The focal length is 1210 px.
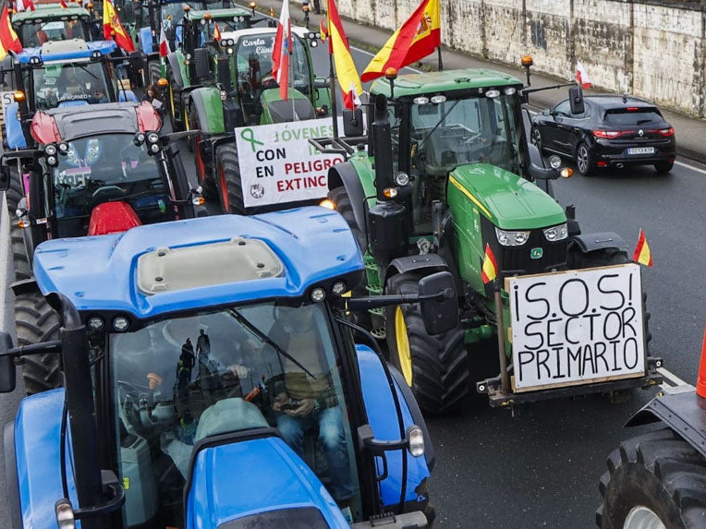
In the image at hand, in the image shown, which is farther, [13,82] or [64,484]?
[13,82]

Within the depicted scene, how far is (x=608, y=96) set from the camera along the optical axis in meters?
21.1

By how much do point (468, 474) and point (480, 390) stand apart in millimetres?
832

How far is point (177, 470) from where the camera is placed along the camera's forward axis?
552cm

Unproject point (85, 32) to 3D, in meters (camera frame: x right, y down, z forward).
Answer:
(-5.67, -4.94, 26.44)

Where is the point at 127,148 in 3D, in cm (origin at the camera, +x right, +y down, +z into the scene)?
(-241, -125, 1324)

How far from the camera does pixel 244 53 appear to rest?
65.6ft

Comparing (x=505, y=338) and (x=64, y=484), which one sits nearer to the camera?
(x=64, y=484)

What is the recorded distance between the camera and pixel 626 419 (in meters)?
10.1

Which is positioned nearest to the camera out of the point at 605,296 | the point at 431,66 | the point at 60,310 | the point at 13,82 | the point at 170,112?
the point at 60,310

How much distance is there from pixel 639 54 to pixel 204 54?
11580 millimetres

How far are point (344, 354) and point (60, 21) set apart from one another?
73.7ft

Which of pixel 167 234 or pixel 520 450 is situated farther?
pixel 520 450

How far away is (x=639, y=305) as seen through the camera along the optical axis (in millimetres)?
9707

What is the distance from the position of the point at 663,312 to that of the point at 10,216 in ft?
35.7

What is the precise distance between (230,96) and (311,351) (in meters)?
14.7

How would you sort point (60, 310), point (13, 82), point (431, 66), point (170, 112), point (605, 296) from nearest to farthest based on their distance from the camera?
point (60, 310) → point (605, 296) → point (13, 82) → point (170, 112) → point (431, 66)

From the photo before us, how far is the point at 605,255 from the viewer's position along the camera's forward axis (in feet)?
34.3

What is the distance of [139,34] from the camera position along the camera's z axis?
108 ft

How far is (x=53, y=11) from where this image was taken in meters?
27.1

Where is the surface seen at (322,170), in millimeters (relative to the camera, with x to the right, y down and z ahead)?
(-433, -1339, 17335)

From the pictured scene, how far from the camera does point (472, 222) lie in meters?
10.8

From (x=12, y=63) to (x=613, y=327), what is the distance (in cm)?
1409
